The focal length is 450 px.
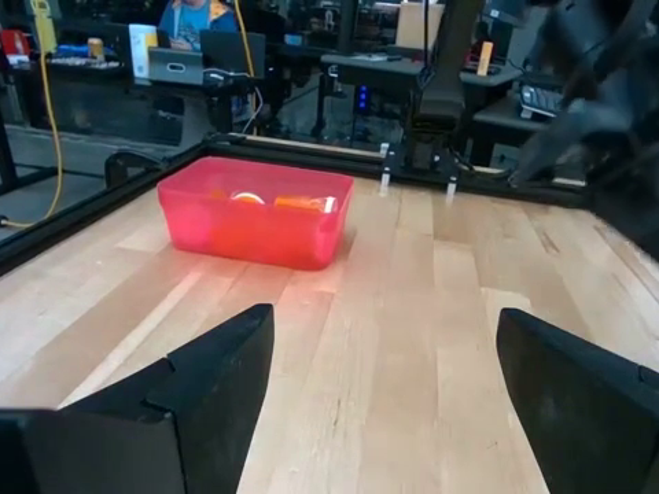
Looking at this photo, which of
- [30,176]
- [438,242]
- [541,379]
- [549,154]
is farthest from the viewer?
[30,176]

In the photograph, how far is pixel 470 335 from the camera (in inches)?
14.67

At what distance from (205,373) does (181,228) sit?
1.308ft

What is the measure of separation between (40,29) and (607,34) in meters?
2.500

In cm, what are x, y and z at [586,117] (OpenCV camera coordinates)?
(12.3, -6.2, 20.7)

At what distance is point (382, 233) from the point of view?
537 millimetres

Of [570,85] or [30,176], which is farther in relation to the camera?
[30,176]

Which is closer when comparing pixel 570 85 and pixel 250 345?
pixel 250 345

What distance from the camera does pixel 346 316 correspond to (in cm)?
38.3

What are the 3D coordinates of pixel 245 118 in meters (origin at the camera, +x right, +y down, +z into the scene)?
(-0.442, -0.675, 2.362)

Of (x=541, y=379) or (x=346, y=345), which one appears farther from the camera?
(x=346, y=345)

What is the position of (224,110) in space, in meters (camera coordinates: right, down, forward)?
(-0.472, -0.617, 2.029)

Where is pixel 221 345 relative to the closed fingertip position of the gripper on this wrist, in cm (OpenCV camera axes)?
(-3.4, -0.2, -2.6)

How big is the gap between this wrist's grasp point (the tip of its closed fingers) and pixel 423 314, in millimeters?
297

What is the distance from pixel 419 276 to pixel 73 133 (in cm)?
356.4

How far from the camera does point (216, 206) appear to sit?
16.69 inches

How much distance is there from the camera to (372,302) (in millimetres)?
406

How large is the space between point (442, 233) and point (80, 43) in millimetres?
2258

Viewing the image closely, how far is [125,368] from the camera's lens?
12.15 inches

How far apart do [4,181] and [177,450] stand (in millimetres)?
3125

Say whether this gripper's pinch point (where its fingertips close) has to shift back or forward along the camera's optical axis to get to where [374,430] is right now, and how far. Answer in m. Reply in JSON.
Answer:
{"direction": "forward", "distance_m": 0.168}

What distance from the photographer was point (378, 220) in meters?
0.575

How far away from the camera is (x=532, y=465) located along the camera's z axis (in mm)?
261

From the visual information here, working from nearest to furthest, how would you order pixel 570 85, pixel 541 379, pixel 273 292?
pixel 541 379 → pixel 570 85 → pixel 273 292

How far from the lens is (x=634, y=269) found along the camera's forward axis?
514 millimetres

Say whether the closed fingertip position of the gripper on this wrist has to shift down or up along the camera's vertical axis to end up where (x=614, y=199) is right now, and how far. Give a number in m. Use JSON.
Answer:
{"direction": "up", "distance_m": 0.047}

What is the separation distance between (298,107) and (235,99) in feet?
3.494
